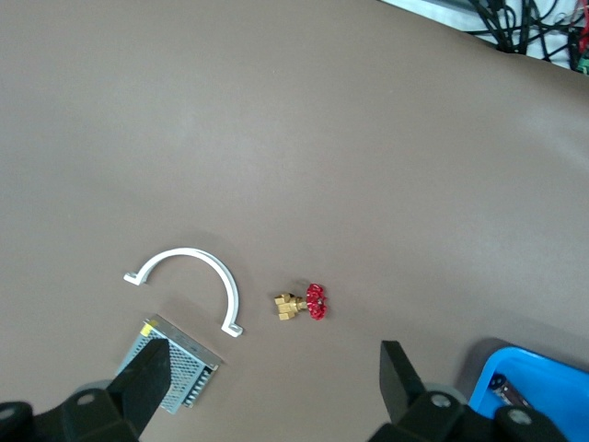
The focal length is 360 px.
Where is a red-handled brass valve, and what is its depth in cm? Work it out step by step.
Pixel: (289, 304)
Endpoints: (278, 314), (326, 298)
Span in the image = √((326 − 278)² + (314 − 298)²) = 51 px
Real span ≈ 7.5 cm
Depth = focal length × real span ÷ span in the image = 360 × 7.5 ÷ 51 = 52.9 cm
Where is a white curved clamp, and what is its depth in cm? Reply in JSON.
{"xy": [138, 278], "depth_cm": 54.6}
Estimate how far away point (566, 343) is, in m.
0.515
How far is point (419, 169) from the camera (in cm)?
52.2
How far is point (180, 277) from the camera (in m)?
0.565
